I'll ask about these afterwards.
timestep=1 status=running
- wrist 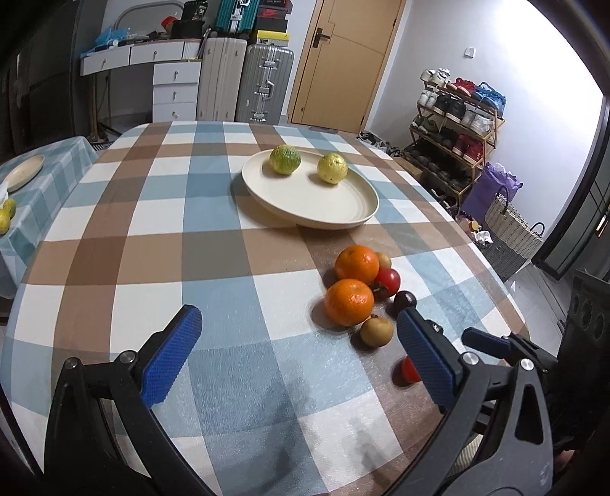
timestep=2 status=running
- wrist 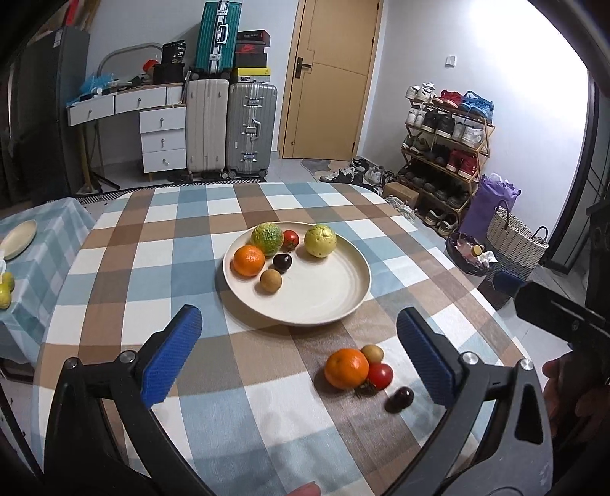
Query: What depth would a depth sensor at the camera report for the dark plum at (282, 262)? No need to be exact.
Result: 317 millimeters.
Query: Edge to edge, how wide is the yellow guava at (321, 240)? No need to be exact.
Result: 49 millimeters.
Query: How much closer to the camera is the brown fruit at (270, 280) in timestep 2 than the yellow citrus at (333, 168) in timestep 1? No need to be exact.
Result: 65 millimeters.
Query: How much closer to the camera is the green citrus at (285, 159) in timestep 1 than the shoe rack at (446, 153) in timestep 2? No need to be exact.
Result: 1079 millimeters.
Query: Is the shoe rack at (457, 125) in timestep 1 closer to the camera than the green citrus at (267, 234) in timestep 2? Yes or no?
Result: No.
